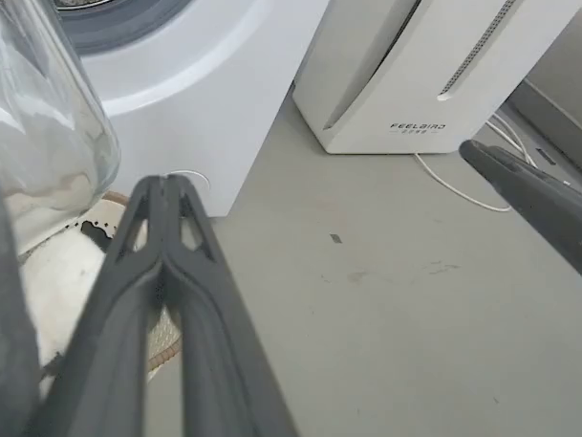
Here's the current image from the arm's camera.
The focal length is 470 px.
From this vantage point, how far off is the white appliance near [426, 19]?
approx. 0.829 m
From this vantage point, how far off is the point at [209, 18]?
approx. 0.494 m
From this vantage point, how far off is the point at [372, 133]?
approx. 1.010 m
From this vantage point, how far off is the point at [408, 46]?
approx. 0.854 m
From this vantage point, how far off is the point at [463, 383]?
approx. 0.803 m
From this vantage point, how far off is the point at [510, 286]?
approx. 1.001 m
